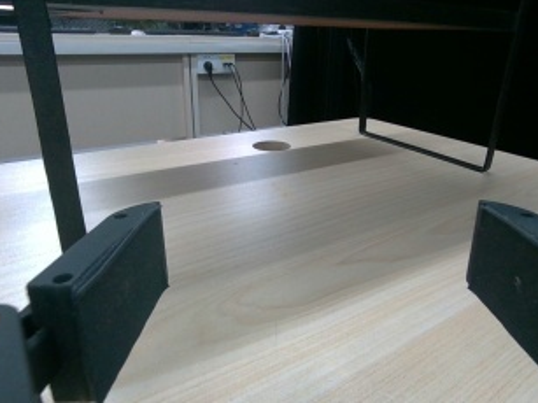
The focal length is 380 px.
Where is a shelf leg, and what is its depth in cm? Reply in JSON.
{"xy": [48, 114], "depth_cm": 21.9}
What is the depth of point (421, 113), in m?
0.961
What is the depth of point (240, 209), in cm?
42.7
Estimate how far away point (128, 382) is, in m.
0.209
